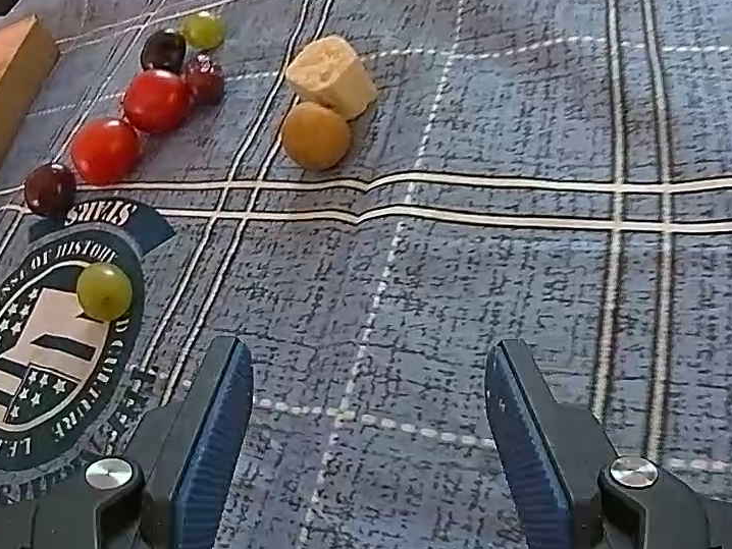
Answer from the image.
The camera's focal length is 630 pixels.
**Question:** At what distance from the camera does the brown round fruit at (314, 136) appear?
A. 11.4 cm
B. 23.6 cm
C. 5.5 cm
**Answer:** B

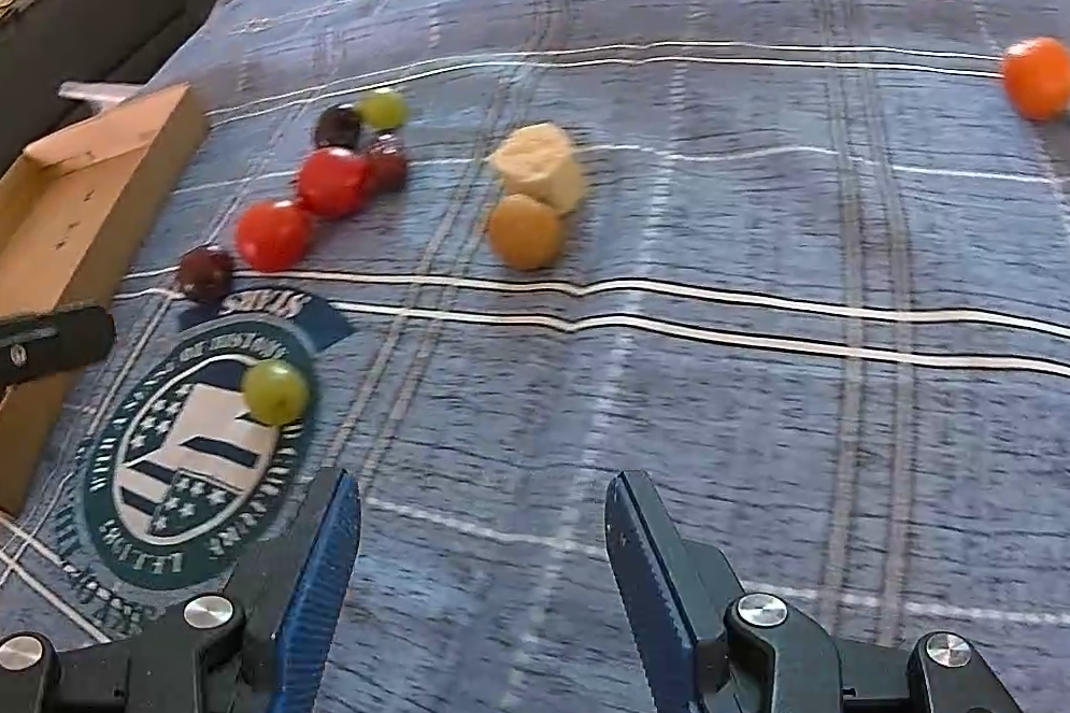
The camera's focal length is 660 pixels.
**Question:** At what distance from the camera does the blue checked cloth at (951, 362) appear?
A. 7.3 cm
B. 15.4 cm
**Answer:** B

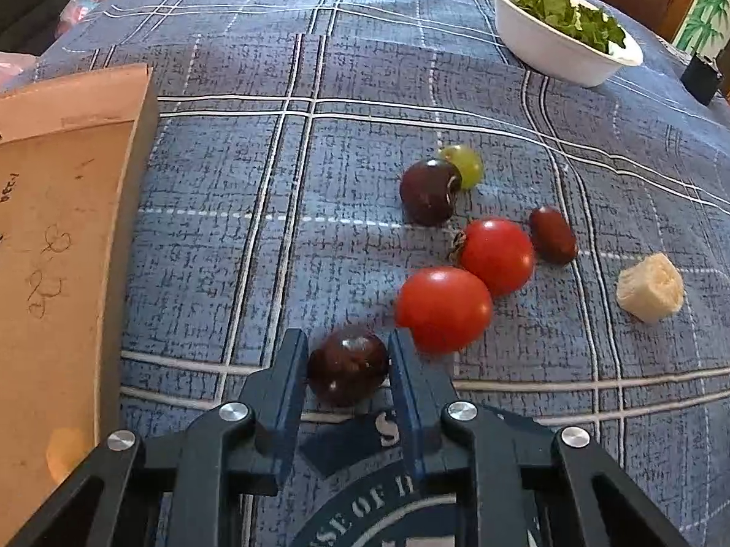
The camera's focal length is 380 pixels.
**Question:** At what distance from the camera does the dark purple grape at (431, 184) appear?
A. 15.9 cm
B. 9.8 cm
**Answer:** A

